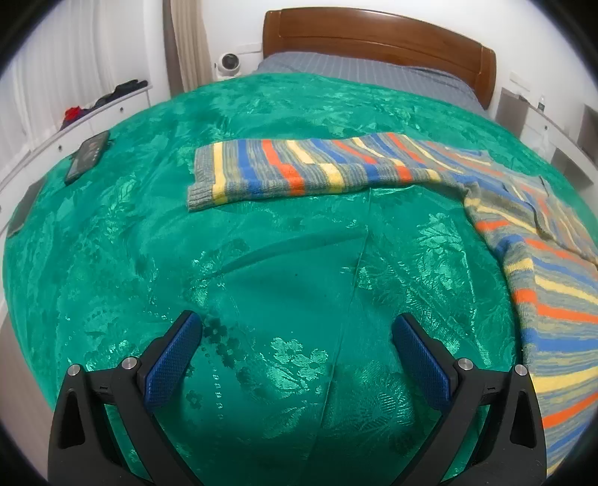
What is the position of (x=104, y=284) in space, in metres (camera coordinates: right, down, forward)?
(-0.123, 0.024, 0.107)

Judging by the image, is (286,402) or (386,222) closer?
(286,402)

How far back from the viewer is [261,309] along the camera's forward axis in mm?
105

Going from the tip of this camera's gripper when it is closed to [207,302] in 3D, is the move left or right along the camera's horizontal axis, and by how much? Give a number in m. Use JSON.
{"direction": "left", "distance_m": 0.045}

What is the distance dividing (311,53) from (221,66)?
31.06 inches

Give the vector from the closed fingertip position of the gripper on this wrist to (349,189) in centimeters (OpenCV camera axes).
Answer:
(3.9, -7.8, 3.3)

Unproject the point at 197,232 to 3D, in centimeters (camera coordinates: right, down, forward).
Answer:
(-6.5, -0.9, 13.8)

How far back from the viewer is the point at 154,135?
0.930 feet

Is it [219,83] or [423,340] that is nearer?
[423,340]

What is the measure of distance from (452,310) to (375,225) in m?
0.072

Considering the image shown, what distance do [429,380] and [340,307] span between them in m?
0.054

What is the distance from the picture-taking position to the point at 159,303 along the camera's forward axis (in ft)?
0.343

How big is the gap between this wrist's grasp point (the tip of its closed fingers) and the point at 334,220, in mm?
58

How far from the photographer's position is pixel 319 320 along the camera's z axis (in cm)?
10.1

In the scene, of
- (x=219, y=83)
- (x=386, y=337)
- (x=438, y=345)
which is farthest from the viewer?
(x=219, y=83)

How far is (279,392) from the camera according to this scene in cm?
8.0

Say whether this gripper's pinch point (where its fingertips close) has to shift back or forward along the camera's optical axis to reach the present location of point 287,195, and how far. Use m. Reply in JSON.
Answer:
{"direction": "forward", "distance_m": 0.031}

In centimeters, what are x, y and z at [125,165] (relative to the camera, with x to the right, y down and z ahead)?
(-22.1, -10.5, 21.9)

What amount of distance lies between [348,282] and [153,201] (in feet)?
0.547

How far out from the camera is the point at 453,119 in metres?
0.442

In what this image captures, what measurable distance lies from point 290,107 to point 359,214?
0.292 m

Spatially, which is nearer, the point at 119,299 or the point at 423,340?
the point at 423,340

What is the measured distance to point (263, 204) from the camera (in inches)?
6.15

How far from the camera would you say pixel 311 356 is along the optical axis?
0.295ft

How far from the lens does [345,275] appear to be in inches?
4.57

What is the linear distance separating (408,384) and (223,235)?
0.425ft

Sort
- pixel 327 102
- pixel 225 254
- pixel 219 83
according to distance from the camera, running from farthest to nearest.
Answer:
pixel 219 83, pixel 327 102, pixel 225 254
